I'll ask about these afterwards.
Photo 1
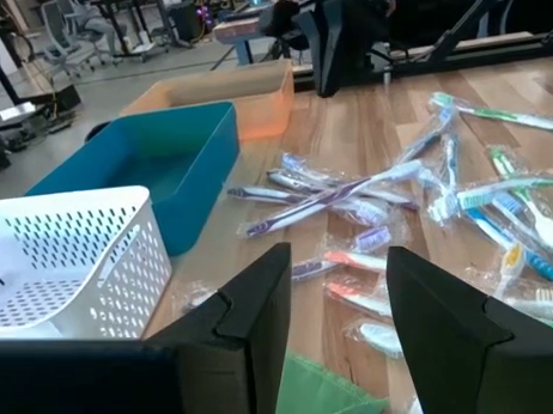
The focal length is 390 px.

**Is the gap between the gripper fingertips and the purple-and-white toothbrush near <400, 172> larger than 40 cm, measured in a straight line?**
Nope

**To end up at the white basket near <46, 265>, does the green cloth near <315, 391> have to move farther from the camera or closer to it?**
Farther

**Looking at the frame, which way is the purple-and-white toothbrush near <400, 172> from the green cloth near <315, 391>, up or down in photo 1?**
Up

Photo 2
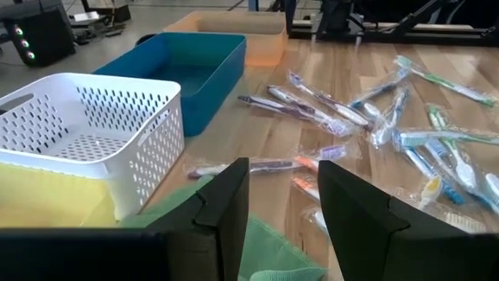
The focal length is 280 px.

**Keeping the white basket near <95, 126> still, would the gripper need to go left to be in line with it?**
Yep

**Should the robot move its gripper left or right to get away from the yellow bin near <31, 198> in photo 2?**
Right

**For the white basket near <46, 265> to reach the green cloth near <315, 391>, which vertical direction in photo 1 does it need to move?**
Down

